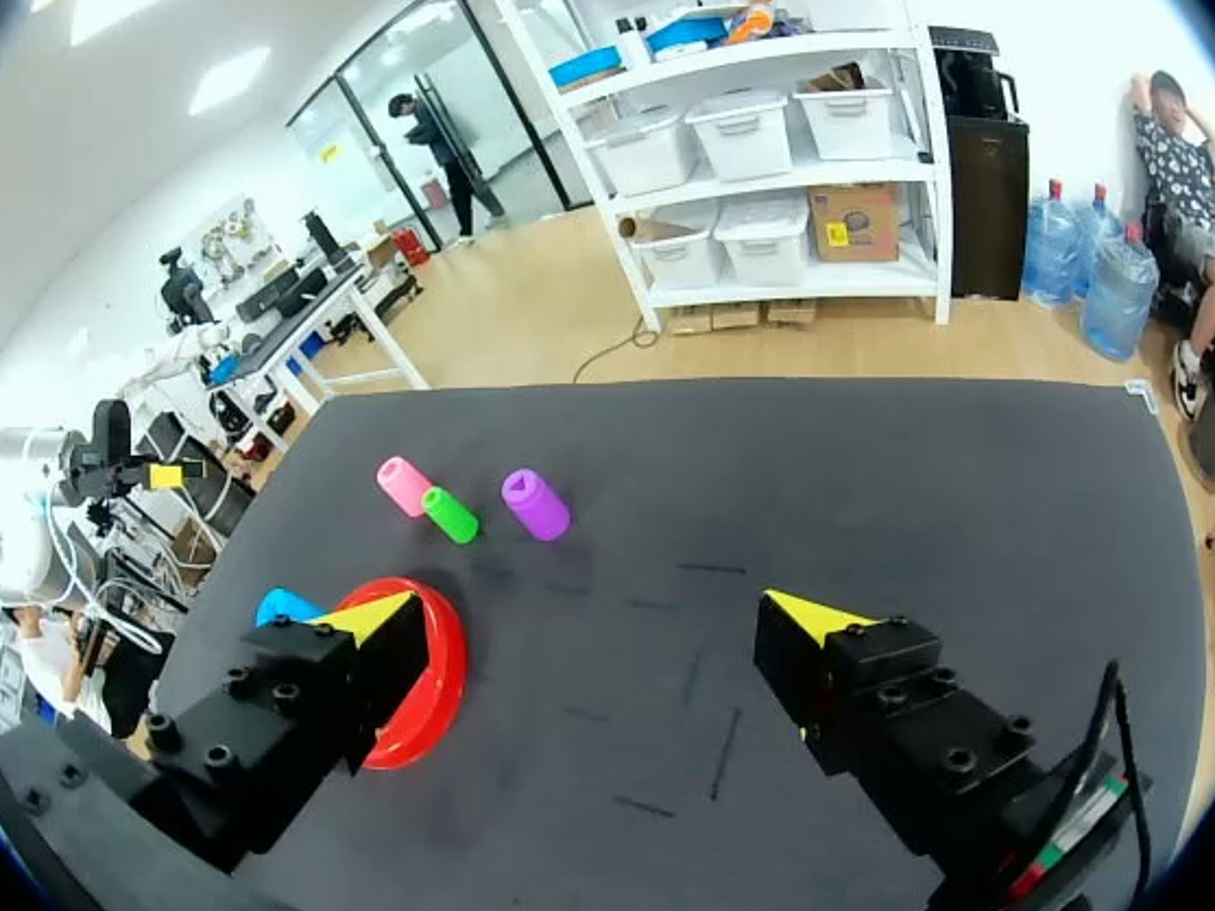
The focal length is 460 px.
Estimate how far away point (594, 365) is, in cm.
178.8
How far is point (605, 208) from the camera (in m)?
1.401
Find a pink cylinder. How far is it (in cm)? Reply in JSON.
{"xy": [398, 476], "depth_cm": 41.3}
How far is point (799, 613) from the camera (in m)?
0.091
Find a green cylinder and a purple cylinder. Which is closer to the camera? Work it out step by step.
Green cylinder: pixel (450, 517), depth ≈ 37.1 cm
Purple cylinder: pixel (528, 495), depth ≈ 32.9 cm
Compare the depths: 32.9 < 37.1
Answer: purple cylinder
